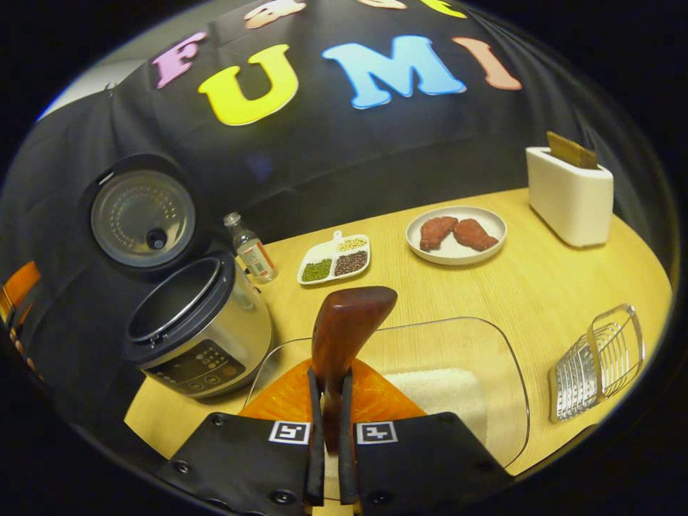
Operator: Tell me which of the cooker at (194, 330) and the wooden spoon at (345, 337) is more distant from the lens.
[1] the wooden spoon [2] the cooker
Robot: 2
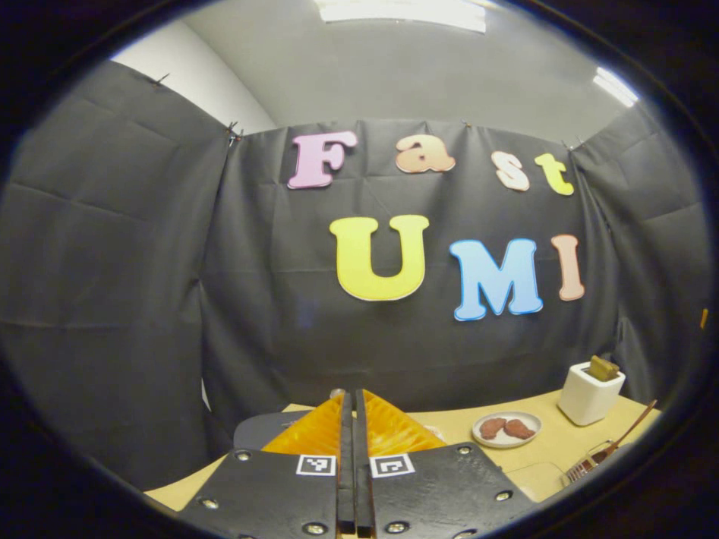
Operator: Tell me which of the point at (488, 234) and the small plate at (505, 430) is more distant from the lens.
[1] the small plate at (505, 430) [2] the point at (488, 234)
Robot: 2
